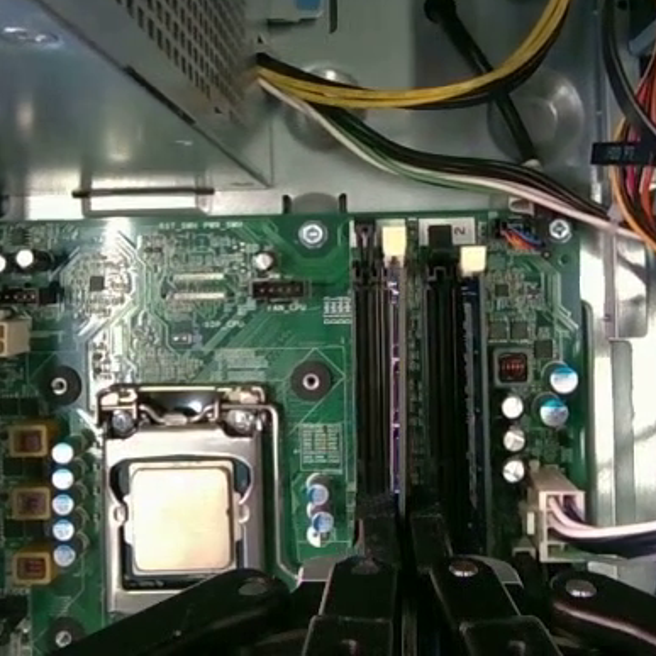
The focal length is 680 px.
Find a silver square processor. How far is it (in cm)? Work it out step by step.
Location: (180, 528)
Opposite edges: (179, 461), (179, 573)
Span in the image = 573 - 461 = 112 px
True span ~ 3.2 cm
Depth = focal length * true span / span in the image = 680 * 3.2 / 112 = 19.4 cm
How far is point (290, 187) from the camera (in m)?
0.209
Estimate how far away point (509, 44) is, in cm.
20.9
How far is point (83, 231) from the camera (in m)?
0.200
